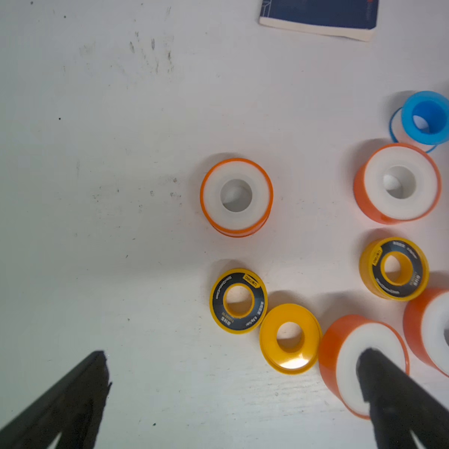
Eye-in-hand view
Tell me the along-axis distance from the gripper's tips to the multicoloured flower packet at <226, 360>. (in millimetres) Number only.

Not found

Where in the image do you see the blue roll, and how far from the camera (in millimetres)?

<431, 112>, 259 millimetres

